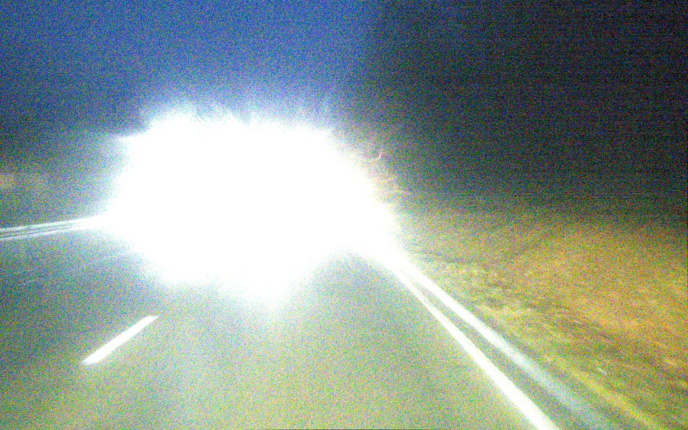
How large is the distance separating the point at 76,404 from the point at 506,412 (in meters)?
3.07

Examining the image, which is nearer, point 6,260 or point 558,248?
point 558,248

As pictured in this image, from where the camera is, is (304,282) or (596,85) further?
(596,85)

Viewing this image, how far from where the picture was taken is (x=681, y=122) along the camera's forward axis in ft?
70.6

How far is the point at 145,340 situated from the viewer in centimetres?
1285

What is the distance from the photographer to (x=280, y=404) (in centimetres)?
885

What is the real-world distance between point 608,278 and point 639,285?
175cm

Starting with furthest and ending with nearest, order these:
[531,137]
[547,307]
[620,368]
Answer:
1. [531,137]
2. [547,307]
3. [620,368]

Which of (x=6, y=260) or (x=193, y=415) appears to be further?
(x=6, y=260)

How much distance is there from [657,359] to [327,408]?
3.81 m

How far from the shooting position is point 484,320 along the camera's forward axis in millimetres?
14678

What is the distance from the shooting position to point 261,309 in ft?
51.9

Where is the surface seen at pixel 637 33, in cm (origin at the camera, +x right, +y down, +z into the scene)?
(629, -375, 2611)

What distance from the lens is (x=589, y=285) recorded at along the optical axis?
1624 centimetres

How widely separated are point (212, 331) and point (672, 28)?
12.4 meters

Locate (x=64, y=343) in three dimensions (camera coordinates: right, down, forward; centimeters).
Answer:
(-270, 129, 1198)

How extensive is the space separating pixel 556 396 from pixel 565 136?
83.1 ft

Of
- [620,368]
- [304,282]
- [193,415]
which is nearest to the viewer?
[193,415]

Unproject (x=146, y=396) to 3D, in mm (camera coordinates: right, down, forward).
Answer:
(-1444, 1365, 9073)

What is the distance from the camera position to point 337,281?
21.0 m

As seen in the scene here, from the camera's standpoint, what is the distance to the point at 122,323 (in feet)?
46.5

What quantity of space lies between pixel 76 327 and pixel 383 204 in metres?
40.7

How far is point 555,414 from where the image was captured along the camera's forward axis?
8700 mm
